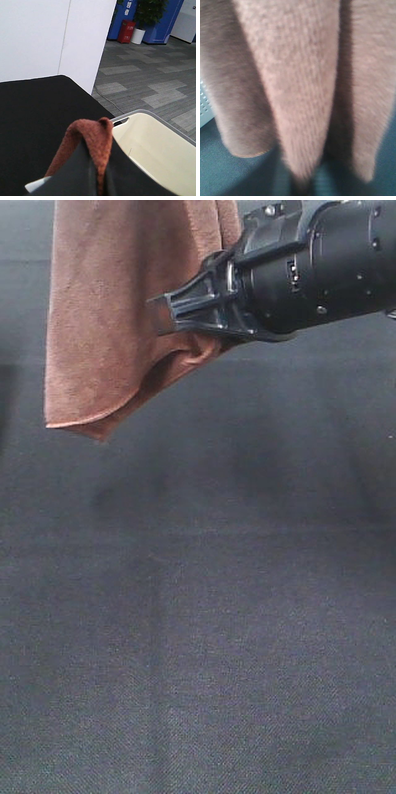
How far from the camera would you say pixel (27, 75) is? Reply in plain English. The scene depth at pixel (27, 75) is 4 ft.
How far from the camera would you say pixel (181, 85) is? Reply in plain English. The scene depth at pixel (181, 85) is 12 ft.
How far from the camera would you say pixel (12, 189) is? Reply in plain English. The scene depth at pixel (12, 189) is 2 ft.
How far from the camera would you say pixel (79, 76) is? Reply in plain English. The scene depth at pixel (79, 76) is 5 ft.
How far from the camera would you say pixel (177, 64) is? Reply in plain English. The scene depth at pixel (177, 64) is 15 ft.
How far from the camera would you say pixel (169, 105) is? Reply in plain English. The scene depth at pixel (169, 105) is 9 ft.
